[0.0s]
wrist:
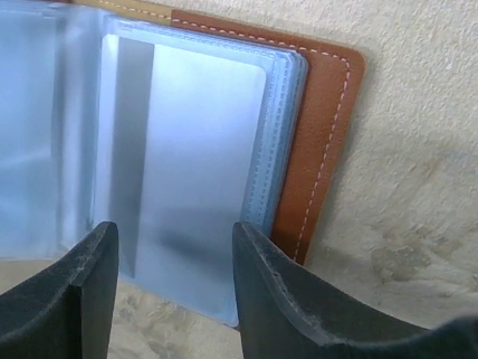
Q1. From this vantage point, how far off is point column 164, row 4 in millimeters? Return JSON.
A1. {"estimate_mm": 150}

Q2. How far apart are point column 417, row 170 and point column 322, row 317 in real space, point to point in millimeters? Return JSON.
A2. {"estimate_mm": 73}

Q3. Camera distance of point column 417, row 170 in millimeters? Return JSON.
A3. {"estimate_mm": 139}

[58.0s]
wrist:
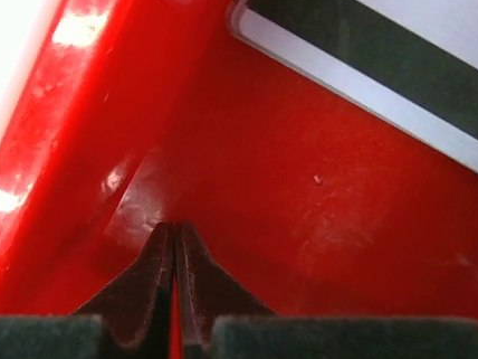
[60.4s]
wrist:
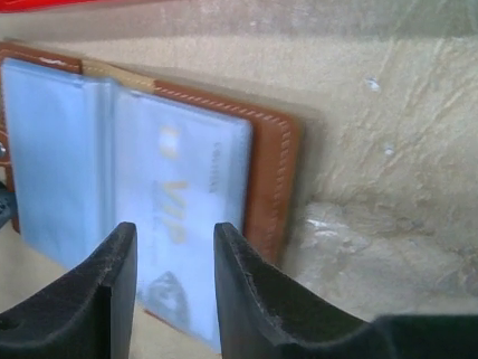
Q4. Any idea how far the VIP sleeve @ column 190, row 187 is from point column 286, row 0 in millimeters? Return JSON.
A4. {"estimate_mm": 70}

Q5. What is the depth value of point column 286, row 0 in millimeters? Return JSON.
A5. {"estimate_mm": 148}

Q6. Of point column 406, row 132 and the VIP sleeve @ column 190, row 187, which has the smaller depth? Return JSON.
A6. {"estimate": "point column 406, row 132"}

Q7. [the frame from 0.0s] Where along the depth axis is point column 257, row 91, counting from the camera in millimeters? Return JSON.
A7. {"estimate_mm": 137}

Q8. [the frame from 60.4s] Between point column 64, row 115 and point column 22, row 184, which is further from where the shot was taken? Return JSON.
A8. {"estimate": "point column 22, row 184"}

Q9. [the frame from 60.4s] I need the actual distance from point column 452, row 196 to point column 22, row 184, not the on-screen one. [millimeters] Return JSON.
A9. {"estimate_mm": 187}

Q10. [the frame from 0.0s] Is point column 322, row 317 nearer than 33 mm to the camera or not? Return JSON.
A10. {"estimate": false}

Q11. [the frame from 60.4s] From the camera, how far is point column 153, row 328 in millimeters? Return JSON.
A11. {"estimate_mm": 227}

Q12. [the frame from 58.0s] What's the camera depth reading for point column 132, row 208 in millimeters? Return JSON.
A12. {"estimate_mm": 152}

